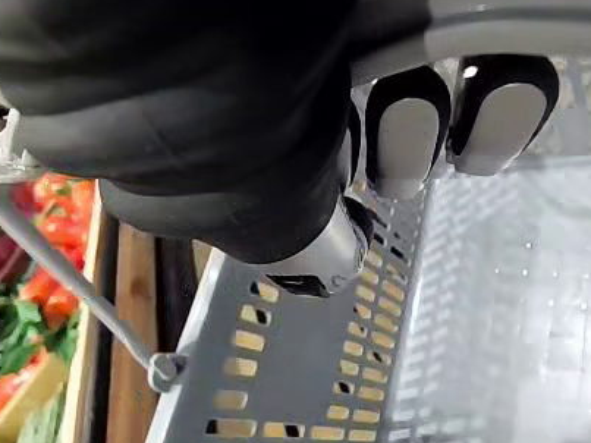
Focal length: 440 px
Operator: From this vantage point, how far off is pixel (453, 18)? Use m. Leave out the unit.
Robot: 0.065
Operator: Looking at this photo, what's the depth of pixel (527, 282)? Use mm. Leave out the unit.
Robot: 303
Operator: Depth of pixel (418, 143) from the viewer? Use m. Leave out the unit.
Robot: 0.097
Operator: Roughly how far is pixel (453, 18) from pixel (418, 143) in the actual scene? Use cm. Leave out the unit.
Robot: 3.4
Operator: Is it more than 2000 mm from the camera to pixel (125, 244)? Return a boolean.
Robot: false
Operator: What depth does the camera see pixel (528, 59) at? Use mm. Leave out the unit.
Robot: 84
